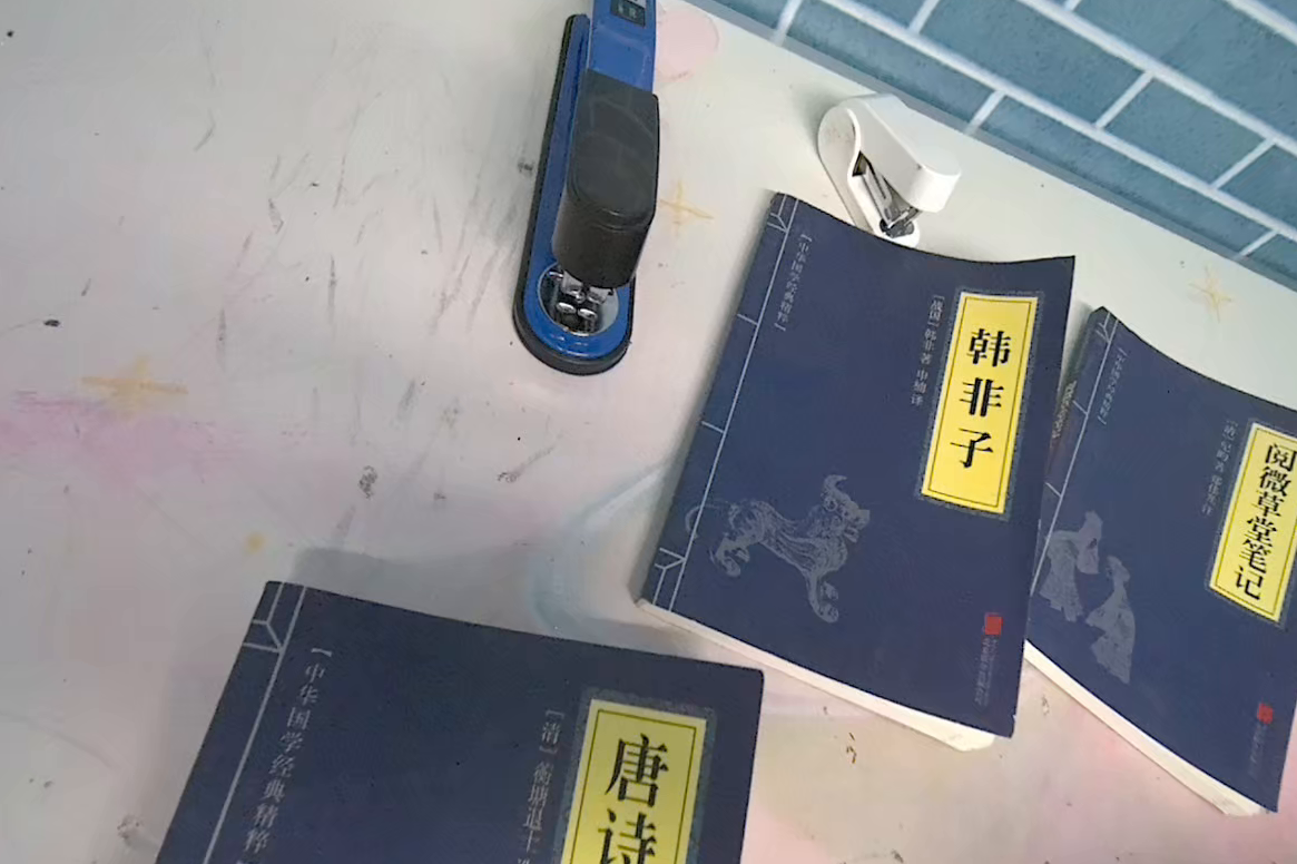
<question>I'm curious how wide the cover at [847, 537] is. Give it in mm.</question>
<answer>126 millimeters.</answer>
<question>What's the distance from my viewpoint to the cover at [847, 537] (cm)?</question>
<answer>26.5 centimeters.</answer>
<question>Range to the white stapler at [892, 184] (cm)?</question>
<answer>31.5 centimeters.</answer>
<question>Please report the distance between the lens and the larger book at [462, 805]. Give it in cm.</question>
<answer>18.2 centimeters.</answer>
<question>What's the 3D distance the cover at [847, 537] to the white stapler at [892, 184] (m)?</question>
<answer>0.149 meters.</answer>
